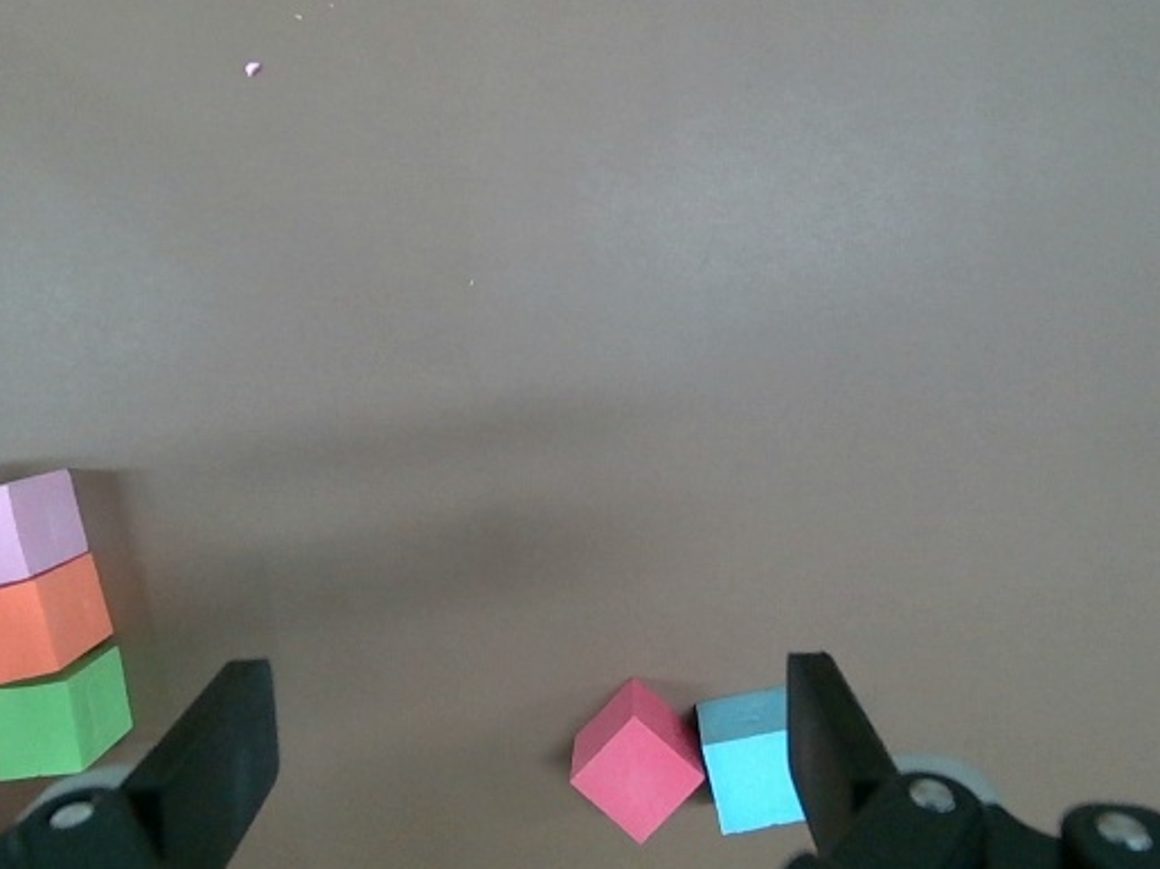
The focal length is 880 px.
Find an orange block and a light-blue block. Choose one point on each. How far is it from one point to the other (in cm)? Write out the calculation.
Orange block: pixel (23, 629), depth ≈ 53.6 cm
Light-blue block: pixel (744, 728), depth ≈ 54.4 cm
Gap across the image ≈ 45.3 cm
Depth gap = 54.4 - 53.6 = 0.8 cm
Distance = sqrt(gap across the image^2 + depth gap^2) = sqrt(45.3^2 + 0.8^2) = 45.3 cm
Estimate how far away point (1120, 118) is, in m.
0.547
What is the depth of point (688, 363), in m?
0.569
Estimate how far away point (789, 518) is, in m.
0.572
